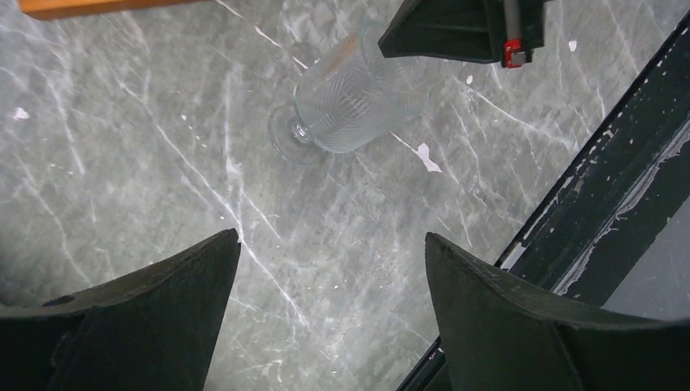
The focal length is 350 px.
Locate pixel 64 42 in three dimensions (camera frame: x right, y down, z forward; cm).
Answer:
(-23.7, -13.2, 29.5)

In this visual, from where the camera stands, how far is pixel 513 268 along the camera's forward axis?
355 mm

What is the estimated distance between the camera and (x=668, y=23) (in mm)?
337

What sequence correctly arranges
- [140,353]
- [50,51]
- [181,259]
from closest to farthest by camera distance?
[140,353], [181,259], [50,51]

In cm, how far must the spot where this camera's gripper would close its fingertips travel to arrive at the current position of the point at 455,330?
6.2

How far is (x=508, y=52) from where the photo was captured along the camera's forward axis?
0.19 meters

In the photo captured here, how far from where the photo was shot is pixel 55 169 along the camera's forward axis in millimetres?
306

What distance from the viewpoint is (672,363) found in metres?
0.04

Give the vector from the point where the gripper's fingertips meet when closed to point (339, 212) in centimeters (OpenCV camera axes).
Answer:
(0.2, -0.4, 18.4)

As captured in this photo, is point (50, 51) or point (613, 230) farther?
point (613, 230)

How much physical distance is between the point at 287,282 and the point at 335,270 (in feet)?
0.16

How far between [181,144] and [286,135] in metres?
0.09

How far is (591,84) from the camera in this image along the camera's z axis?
338 mm

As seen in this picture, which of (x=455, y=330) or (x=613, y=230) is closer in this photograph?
(x=455, y=330)

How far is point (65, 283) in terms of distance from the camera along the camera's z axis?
1.046 feet

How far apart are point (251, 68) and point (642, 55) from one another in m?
0.38

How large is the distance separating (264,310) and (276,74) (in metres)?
0.22

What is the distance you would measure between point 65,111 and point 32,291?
166 millimetres

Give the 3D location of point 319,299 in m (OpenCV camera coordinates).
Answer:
(-0.024, 0.099, 0.342)

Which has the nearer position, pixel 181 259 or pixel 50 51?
pixel 181 259

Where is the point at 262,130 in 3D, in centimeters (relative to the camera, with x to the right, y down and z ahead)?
(-7.4, -6.1, 31.8)

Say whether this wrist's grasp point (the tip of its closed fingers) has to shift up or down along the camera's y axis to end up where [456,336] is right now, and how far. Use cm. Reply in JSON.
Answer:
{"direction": "down", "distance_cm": 2.5}

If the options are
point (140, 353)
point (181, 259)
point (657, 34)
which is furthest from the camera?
point (657, 34)

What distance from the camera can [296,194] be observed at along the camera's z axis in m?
0.33

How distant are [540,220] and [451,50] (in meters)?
0.22

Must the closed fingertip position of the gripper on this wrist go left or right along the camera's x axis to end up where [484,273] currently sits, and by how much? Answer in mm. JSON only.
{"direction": "right", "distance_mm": 45}

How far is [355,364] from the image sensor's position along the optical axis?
0.35m
